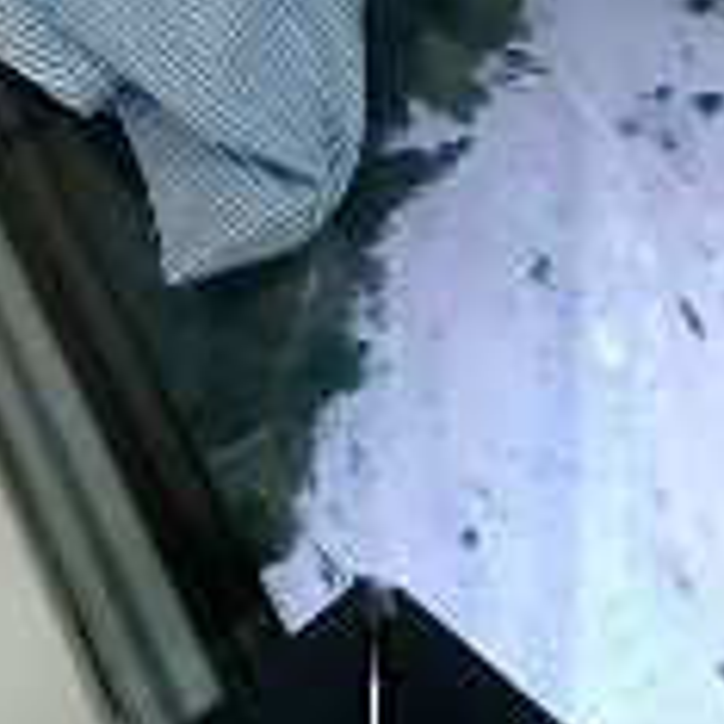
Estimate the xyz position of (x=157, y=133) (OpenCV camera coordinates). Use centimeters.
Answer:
(-8.0, -9.0, 56.7)

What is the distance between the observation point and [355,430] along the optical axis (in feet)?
1.729

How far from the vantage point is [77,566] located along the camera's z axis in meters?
0.543

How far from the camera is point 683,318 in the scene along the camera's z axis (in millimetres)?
501

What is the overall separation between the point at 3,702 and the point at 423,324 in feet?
0.705

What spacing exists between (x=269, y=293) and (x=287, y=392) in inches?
1.75

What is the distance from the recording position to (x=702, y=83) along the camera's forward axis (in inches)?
21.12

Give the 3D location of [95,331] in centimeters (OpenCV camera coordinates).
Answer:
(-10.9, -1.3, 58.5)

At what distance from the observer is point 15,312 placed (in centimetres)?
59.9

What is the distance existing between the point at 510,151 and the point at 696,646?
205 millimetres

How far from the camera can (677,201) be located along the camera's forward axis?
0.520 meters

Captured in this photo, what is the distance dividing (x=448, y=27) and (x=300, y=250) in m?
0.110

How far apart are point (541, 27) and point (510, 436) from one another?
0.171 meters

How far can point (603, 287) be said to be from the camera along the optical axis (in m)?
0.516

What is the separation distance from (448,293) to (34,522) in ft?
0.609

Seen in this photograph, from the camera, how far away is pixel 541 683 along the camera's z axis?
0.465 m

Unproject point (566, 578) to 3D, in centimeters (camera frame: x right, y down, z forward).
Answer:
(6.9, 7.4, 47.7)

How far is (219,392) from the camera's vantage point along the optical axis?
0.553 metres
